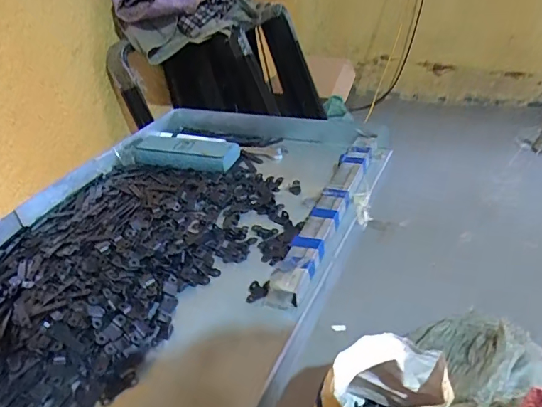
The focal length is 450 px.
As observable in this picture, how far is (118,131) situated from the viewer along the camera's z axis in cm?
164.1

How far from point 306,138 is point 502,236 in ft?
4.067

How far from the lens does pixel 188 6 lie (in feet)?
4.543

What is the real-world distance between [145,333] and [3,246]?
10.57 inches

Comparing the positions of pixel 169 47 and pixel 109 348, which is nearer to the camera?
pixel 109 348

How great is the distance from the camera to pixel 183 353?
408 mm

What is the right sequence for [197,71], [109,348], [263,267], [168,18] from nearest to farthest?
1. [109,348]
2. [263,267]
3. [168,18]
4. [197,71]

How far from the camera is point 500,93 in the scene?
2.489 meters

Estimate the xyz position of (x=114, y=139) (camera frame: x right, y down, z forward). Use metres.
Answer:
(-0.566, -0.230, 1.630)

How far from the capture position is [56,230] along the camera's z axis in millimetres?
570

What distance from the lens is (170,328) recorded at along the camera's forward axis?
42.3cm

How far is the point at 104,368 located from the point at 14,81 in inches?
45.44

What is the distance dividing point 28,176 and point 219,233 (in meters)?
1.074

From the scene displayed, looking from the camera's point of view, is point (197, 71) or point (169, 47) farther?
point (197, 71)

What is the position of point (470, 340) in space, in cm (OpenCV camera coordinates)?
(52.7, 36.1, 118.8)

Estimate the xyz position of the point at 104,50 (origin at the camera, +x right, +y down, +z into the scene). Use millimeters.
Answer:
(-539, -492, 1453)

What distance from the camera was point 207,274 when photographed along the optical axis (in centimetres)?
48.2

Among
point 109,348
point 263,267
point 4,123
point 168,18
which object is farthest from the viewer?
point 168,18

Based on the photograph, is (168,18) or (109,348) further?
(168,18)

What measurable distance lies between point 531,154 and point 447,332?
4.298ft

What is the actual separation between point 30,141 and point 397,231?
4.330 feet

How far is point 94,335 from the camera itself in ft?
1.363

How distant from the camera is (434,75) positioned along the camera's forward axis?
2.560m
